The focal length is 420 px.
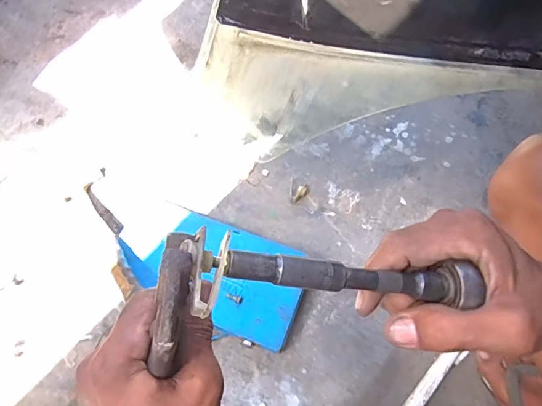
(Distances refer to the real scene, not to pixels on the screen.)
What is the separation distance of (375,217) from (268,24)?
39.4cm

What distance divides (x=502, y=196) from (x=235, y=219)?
426mm

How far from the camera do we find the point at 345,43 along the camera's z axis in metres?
0.445

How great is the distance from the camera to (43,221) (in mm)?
714

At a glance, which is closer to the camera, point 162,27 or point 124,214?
point 124,214

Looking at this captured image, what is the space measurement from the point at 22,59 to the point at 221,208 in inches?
22.84

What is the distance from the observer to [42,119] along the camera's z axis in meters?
0.825

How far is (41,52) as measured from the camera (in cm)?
90.0

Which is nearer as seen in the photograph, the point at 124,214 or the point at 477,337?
the point at 477,337

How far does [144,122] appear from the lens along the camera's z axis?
0.804 metres

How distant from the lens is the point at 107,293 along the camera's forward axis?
68.3cm

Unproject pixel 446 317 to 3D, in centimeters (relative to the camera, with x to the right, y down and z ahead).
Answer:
(9.5, 6.2, 22.9)

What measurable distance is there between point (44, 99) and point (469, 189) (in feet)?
2.754

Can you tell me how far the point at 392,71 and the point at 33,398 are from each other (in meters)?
0.664

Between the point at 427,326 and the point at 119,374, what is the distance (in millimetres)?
170

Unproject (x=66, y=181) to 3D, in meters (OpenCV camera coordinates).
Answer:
(-0.372, -0.040, 0.746)

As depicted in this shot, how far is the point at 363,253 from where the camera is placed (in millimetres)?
693

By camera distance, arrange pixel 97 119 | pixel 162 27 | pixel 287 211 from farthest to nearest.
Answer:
1. pixel 162 27
2. pixel 97 119
3. pixel 287 211

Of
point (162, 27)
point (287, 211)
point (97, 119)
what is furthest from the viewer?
point (162, 27)

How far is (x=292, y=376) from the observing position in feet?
2.022

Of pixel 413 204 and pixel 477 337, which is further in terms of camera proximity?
pixel 413 204

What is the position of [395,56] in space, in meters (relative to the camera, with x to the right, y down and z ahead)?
(0.132, -0.155, 0.451)

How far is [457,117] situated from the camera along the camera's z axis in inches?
31.52
